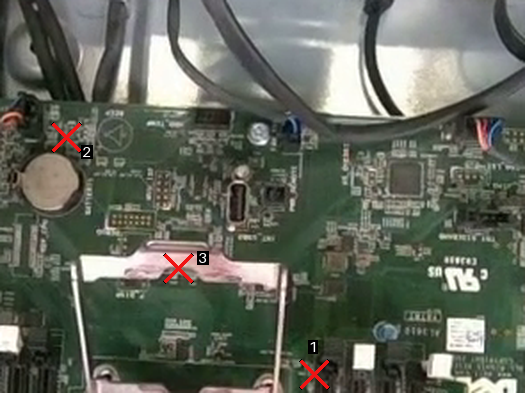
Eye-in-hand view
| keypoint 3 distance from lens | 0.240 meters |
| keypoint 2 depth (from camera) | 0.250 meters |
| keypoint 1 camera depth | 0.237 meters |
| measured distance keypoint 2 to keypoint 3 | 0.061 meters |
